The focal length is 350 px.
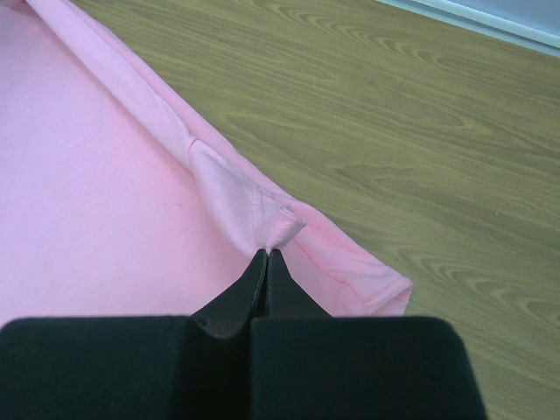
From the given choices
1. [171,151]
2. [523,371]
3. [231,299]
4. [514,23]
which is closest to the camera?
[231,299]

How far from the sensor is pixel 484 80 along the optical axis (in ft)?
1.273

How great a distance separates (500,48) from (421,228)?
25.7 centimetres

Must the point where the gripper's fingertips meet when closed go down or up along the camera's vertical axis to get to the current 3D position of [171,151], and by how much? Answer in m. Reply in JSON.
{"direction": "up", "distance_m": 0.081}

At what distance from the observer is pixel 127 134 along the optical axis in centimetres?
36.8

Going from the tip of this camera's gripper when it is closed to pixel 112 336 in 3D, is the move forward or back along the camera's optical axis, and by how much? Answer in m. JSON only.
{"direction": "back", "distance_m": 0.116}

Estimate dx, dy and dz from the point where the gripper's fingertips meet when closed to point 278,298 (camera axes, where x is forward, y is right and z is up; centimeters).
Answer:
(-5.7, 0.4, -0.4)

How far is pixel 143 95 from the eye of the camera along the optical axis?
14.25 inches

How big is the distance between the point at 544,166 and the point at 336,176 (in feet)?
0.700

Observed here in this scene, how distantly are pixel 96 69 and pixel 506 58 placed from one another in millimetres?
469

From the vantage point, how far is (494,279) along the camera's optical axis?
309mm

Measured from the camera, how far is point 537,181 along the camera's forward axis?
1.123 feet

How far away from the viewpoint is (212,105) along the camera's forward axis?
381mm

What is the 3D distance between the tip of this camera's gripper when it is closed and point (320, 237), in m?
0.167

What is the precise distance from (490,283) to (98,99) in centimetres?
44.5

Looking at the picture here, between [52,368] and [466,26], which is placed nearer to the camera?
[52,368]

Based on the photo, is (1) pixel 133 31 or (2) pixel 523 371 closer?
(2) pixel 523 371

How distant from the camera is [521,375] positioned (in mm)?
281

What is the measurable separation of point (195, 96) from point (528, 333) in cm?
39.7

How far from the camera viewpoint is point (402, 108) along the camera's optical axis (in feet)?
1.234

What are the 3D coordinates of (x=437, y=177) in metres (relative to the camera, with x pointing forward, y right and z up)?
(0.346, 0.156, 0.036)

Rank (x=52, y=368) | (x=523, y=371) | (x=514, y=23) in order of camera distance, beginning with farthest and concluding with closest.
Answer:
1. (x=514, y=23)
2. (x=523, y=371)
3. (x=52, y=368)

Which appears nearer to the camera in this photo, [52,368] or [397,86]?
[52,368]

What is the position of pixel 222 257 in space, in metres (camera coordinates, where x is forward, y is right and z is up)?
(0.319, -0.054, -0.042)

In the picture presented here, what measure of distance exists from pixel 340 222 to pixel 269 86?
0.178 meters

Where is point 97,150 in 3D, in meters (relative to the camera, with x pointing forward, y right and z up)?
(0.362, -0.194, 0.065)

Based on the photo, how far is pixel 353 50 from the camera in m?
0.406
